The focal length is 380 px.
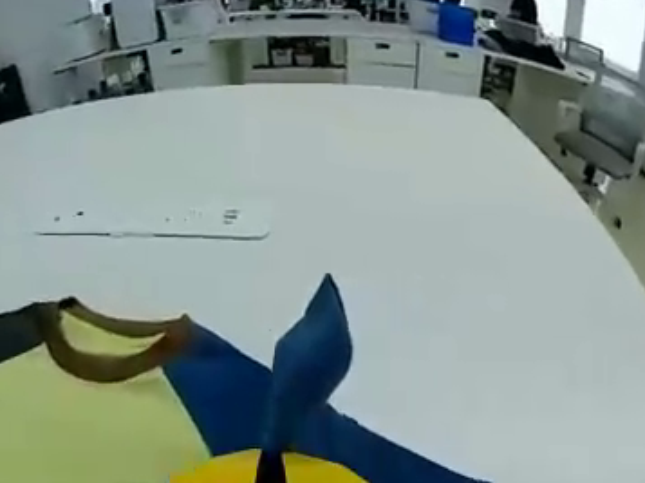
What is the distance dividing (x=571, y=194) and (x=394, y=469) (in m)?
0.508

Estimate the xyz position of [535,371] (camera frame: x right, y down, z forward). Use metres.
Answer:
(0.173, 0.096, 0.256)

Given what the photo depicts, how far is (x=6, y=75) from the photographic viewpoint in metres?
1.674

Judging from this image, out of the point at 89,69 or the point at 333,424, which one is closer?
the point at 333,424

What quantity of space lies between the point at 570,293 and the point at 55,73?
3013 millimetres

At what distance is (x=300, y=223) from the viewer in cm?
39.8

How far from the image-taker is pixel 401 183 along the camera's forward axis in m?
0.476

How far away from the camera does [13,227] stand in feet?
1.288

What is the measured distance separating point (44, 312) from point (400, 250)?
34.2 cm

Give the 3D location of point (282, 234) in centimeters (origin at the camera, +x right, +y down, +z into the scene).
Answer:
(-4.0, -0.7, 38.2)

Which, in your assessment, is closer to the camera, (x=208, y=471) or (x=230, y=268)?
(x=208, y=471)

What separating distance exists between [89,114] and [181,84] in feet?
4.709

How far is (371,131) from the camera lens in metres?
0.620

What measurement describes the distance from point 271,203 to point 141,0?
2163 mm

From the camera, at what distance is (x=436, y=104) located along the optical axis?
0.781 m

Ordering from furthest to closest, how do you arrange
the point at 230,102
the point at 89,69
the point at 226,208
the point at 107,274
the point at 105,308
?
the point at 89,69 > the point at 230,102 > the point at 226,208 > the point at 107,274 > the point at 105,308

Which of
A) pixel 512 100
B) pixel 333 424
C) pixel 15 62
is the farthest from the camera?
pixel 512 100

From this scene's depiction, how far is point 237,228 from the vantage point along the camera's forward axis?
1.271ft

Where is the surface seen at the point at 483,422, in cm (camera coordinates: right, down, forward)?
(11.4, 11.8, 22.3)

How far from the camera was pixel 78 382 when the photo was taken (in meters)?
0.224

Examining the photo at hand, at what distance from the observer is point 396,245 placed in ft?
1.226

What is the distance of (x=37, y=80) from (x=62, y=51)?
29.0 centimetres

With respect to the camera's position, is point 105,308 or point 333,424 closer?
point 333,424
